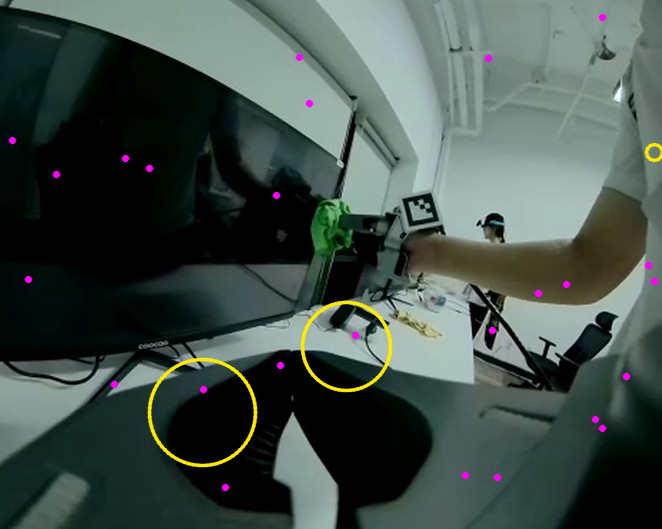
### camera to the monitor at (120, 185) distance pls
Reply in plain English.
Around 0.143 m.

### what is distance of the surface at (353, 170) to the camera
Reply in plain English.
I'd say 1.210 m.

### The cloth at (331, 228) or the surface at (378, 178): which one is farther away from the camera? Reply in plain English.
I think the surface at (378, 178).

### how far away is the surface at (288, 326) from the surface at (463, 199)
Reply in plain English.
~2.772 m

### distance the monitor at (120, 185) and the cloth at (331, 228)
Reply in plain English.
approx 0.348 m

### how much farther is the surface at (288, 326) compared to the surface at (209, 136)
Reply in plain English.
The surface at (288, 326) is farther by 0.445 m.

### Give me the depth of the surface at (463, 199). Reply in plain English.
Its depth is about 2.502 m.

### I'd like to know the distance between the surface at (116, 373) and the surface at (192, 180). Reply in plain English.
I'd say 0.337 m.

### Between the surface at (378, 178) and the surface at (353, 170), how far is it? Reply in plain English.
They're about 0.393 m apart.

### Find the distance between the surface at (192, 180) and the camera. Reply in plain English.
I'd estimate 0.206 m.

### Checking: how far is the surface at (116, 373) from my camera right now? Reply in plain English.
That's 0.226 m.

